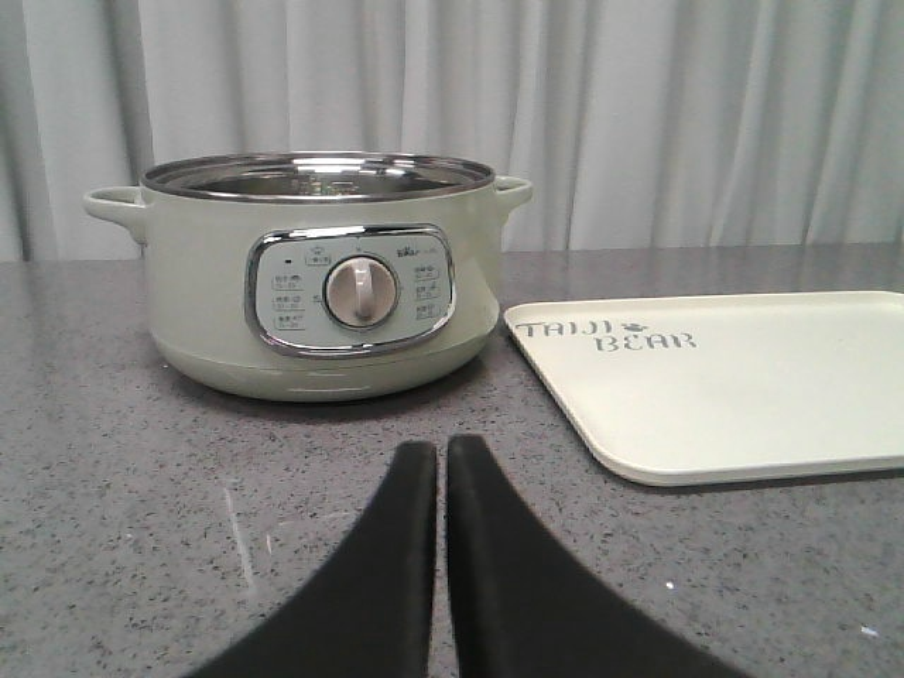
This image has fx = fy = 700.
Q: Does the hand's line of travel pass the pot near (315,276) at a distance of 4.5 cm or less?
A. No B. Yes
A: A
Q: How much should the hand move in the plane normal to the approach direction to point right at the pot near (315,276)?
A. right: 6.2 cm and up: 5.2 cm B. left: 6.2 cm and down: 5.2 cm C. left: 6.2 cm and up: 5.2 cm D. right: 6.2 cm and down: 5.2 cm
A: B
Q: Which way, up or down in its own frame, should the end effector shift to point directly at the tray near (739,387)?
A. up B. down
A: B
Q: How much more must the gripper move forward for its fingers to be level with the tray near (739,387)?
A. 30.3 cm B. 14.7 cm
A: A
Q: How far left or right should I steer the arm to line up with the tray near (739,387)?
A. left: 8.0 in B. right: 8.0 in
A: B
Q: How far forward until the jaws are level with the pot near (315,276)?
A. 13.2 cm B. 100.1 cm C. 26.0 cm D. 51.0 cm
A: C
